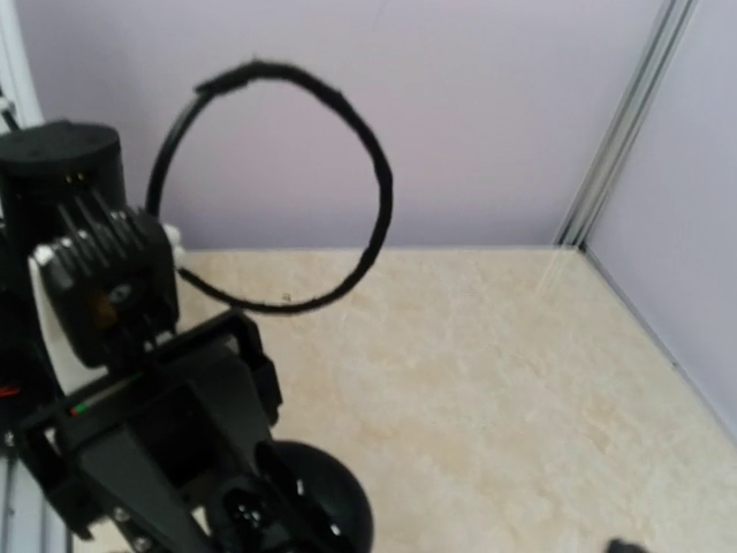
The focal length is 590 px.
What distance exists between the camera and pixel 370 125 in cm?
71.3

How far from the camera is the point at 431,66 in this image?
0.684 metres

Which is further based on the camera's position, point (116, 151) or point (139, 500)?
point (116, 151)

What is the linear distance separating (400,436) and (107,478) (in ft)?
1.320

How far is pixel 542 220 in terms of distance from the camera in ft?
3.045

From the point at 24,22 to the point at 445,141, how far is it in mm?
518

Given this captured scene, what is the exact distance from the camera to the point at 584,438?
1.932 feet

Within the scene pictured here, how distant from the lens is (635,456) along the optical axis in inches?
22.87

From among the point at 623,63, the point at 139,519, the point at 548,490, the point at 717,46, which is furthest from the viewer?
the point at 623,63

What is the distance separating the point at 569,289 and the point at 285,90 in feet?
1.543

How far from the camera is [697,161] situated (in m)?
0.722

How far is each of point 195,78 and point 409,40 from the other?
24.8 cm

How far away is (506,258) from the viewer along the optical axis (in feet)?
2.713

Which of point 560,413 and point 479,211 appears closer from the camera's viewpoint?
point 560,413

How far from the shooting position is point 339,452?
1.690 feet

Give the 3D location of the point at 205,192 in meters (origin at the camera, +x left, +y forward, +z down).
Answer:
(0.193, 0.703, -0.103)

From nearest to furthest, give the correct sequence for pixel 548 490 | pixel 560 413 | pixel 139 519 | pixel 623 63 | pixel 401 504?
pixel 139 519 < pixel 401 504 < pixel 548 490 < pixel 560 413 < pixel 623 63

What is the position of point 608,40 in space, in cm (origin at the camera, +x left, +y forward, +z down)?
(-33.6, 73.6, -32.3)

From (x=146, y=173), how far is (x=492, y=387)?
461 millimetres

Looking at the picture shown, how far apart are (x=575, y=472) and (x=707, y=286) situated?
350mm

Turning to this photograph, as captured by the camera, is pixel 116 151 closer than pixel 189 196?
Yes

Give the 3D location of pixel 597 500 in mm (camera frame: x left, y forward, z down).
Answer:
(-228, 528, 217)

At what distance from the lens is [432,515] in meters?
0.484
